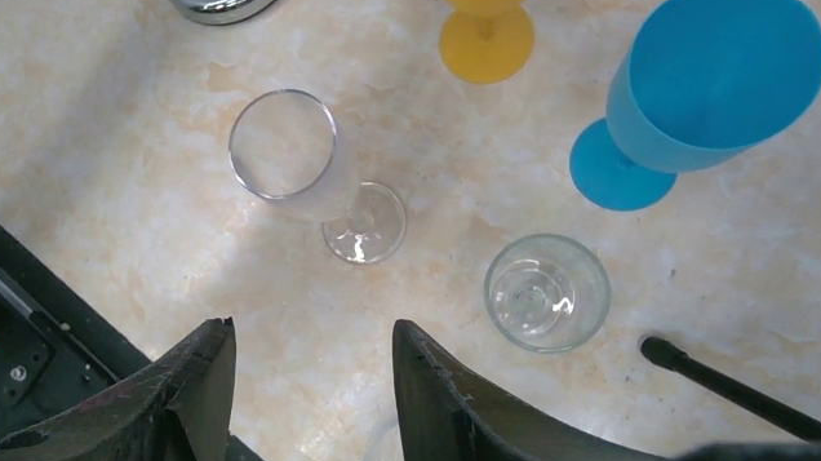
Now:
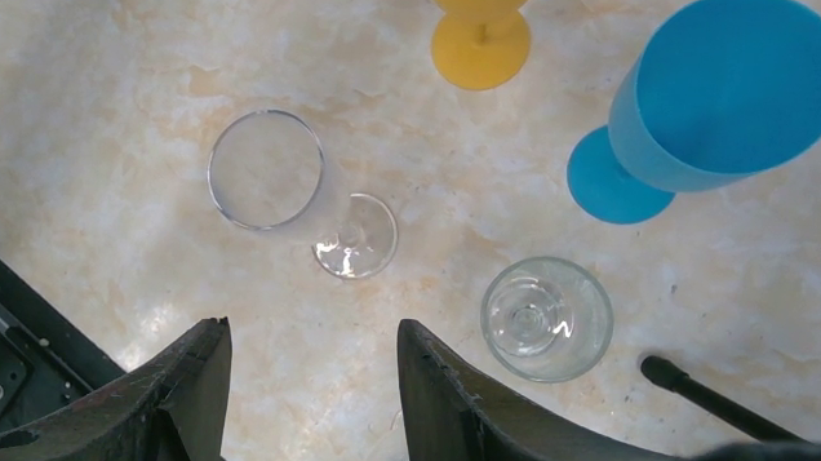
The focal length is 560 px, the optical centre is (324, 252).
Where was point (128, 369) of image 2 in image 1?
[143, 358]
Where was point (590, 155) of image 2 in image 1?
[592, 145]
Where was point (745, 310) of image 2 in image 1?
[743, 293]
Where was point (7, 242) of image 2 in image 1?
[31, 230]
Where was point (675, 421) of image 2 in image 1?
[675, 401]
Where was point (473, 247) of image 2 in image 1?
[478, 233]
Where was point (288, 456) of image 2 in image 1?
[299, 435]
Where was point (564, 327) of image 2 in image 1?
[566, 303]
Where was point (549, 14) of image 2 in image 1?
[552, 11]
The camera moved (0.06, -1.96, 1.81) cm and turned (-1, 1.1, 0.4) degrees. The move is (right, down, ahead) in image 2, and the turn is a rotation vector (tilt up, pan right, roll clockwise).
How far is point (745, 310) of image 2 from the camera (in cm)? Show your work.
Match in image 1: (743, 293)
Lens distortion: small
Without the rotation = (743, 293) rotated by (1, -1.1, -0.4) degrees = (726, 280)
Disparity in y = 280 - 310 = -30 px
Pixels from centre = 280 - 252 = 28 px
Depth = (focal length × move down - pixels from centre × move ahead) / disparity = (560 × (-1.96) - 28 × 1.81) / (-30) = (-1097.6 - 50.68) / (-30) = -1148.28 / (-30) = 38.3 cm
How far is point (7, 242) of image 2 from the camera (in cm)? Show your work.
Match in image 1: (31, 230)
Lens distortion: small
Without the rotation = (31, 230) rotated by (1, -1.1, -0.4) degrees = (17, 222)
Disparity in y = 222 - 242 = -20 px
Pixels from centre = 222 - 252 = -30 px
Depth = (focal length × move down - pixels from centre × move ahead) / disparity = (560 × (-1.96) - (-30) × 1.81) / (-20) = (-1097.6 - (-54.3)) / (-20) = -1043.3 / (-20) = 52.2 cm
